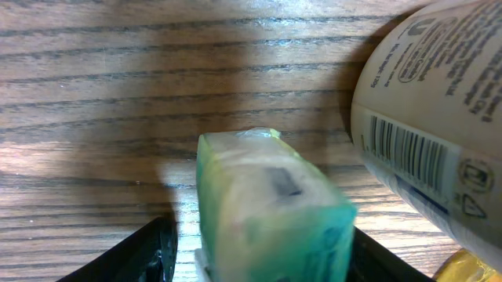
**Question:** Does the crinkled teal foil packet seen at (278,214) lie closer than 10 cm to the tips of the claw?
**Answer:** Yep

